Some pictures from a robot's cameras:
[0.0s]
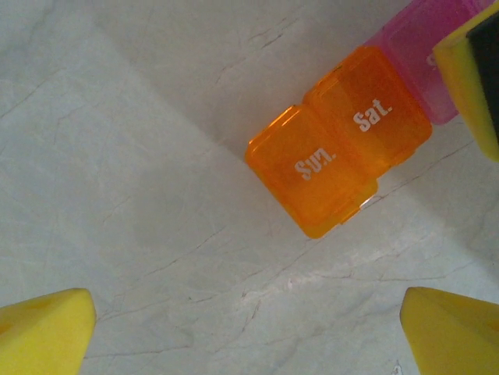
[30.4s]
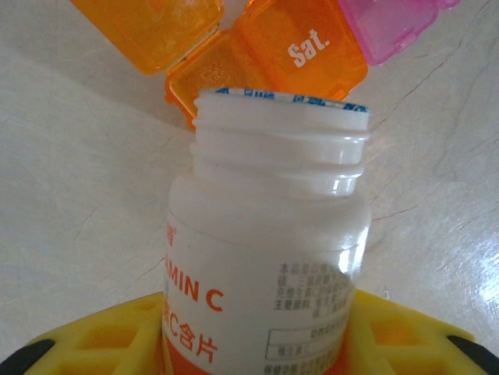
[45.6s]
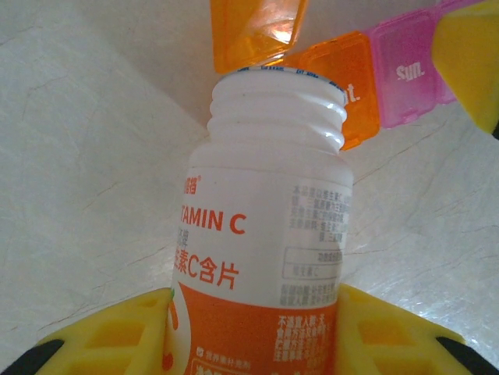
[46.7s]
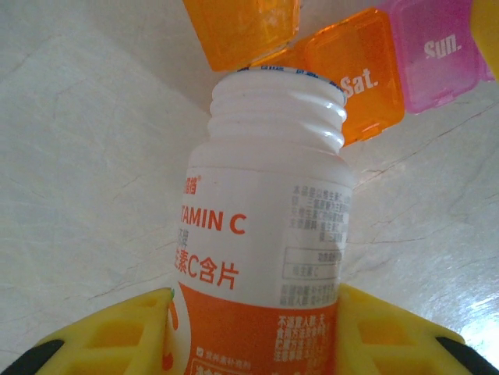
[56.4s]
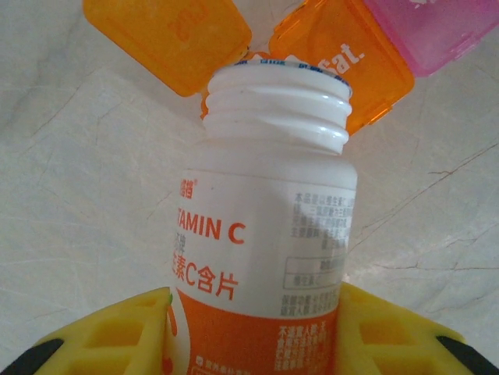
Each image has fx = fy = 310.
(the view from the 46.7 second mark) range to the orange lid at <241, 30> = 8 cm
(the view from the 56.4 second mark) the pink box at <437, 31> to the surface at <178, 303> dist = 10 cm
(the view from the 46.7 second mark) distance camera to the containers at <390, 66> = 10 cm
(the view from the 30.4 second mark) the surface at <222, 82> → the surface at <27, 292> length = 12 cm
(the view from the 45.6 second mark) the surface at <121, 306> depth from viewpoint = 8 cm
